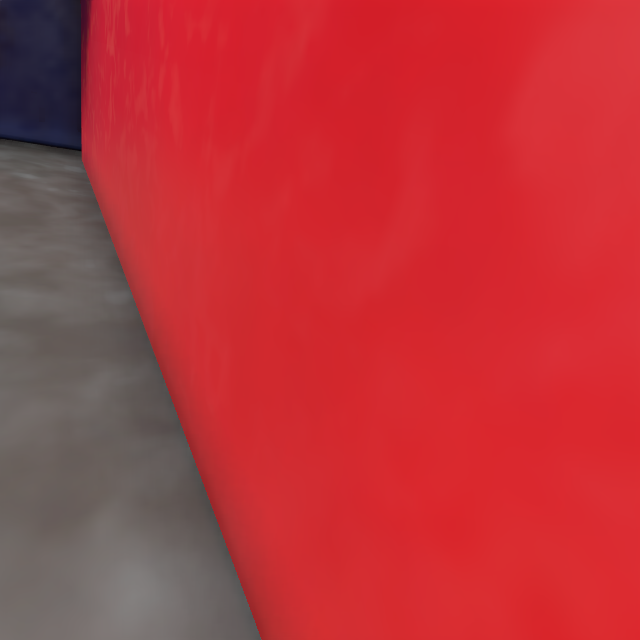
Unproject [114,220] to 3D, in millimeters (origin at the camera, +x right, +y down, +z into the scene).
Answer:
(-189, -92, 380)

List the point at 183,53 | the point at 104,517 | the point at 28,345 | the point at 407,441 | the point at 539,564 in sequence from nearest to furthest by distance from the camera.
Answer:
1. the point at 539,564
2. the point at 407,441
3. the point at 104,517
4. the point at 183,53
5. the point at 28,345

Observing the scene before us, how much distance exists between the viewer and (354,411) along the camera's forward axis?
0.092 meters

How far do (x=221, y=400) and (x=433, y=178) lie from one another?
12.3cm

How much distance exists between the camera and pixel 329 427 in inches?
3.96

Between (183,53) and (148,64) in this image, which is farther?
(148,64)

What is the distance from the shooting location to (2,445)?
0.591 feet

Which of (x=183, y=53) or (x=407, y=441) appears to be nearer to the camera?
(x=407, y=441)

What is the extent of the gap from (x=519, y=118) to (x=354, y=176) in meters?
0.037

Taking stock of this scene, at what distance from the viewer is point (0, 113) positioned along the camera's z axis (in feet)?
1.970

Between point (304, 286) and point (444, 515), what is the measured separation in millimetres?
61

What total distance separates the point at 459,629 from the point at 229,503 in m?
0.110

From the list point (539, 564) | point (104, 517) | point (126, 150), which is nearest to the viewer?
point (539, 564)

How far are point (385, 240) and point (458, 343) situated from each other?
2.6cm

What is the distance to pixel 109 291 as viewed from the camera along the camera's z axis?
0.315m

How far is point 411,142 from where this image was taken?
0.075 metres

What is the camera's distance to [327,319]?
0.099 m

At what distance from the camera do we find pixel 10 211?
0.399m

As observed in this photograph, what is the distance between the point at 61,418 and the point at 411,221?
20.0 centimetres

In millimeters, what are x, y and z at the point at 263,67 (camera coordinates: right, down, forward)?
(-17, -74, 121)

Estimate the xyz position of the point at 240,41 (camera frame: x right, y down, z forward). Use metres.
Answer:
(-0.026, -0.090, 0.134)

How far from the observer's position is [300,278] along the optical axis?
10.9 cm

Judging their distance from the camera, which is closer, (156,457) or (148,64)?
(156,457)
